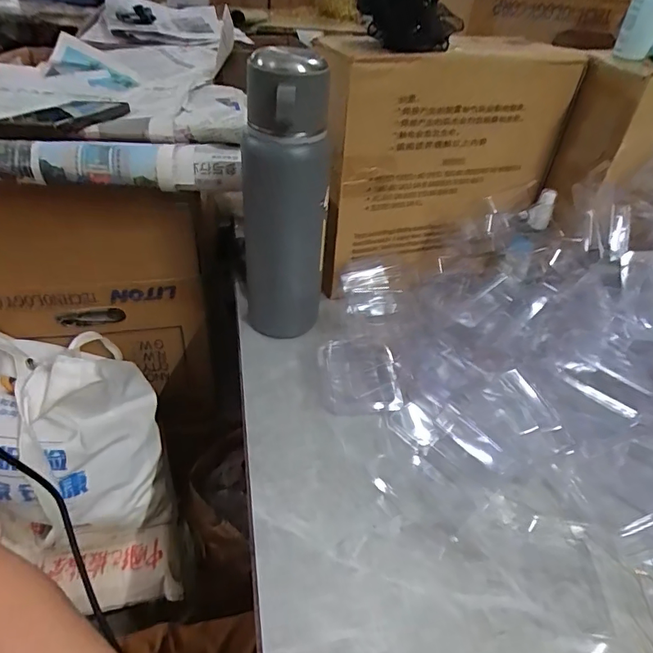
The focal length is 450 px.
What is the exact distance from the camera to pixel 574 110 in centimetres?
52.6

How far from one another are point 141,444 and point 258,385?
0.241 m

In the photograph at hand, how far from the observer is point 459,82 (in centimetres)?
44.9

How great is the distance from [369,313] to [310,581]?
298 mm

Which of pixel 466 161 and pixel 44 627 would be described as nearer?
pixel 44 627

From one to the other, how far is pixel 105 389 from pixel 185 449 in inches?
13.58

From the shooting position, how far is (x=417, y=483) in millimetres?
386

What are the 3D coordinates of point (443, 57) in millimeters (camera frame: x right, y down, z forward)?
(111, -256, 429)

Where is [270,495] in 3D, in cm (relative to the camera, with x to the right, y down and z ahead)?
(-4.6, 13.7, 36.6)

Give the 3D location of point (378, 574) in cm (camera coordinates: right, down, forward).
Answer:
(3.8, 18.0, 32.7)

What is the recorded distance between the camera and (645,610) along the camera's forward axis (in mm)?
321

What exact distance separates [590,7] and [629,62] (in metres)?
0.220

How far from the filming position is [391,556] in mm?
338

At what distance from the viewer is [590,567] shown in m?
0.343

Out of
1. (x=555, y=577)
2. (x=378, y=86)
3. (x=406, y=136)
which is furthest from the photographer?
(x=406, y=136)

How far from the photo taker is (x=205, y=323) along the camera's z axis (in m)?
0.689

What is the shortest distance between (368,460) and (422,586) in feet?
0.346

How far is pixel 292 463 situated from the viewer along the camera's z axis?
0.392 metres

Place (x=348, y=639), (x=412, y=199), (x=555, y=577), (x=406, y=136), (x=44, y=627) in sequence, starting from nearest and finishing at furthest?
(x=44, y=627) → (x=348, y=639) → (x=555, y=577) → (x=406, y=136) → (x=412, y=199)

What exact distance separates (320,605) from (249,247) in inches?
13.63

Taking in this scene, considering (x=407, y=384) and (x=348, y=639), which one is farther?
(x=407, y=384)

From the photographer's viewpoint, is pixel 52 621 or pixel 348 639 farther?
pixel 348 639

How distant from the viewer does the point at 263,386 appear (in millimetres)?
459
